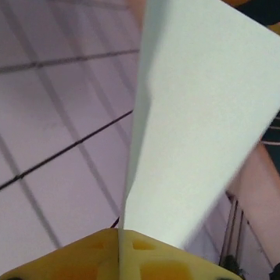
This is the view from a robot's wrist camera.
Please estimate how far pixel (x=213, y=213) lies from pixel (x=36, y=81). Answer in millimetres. 431mm
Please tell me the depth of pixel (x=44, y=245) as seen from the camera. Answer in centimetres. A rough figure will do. 26cm
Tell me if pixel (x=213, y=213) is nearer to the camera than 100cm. yes
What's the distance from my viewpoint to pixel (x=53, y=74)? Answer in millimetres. 359mm
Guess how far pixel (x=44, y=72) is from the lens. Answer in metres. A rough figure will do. 0.34m
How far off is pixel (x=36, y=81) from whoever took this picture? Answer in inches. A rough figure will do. 13in
